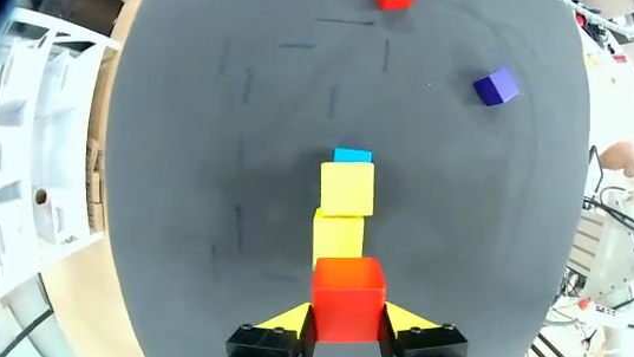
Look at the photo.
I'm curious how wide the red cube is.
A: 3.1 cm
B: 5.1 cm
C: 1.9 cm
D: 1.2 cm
A

